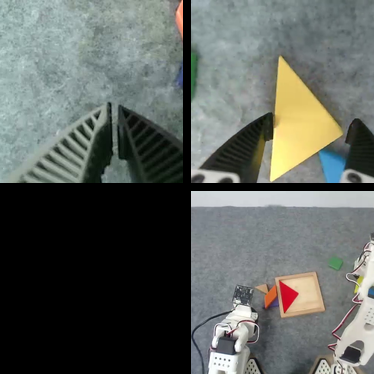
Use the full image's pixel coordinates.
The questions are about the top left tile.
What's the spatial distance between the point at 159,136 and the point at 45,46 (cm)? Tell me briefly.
Estimated: 6.4 cm.
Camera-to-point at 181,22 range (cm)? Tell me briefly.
Looks like 11.8 cm.
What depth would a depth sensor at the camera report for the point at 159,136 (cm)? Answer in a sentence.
I'd estimate 10.7 cm.
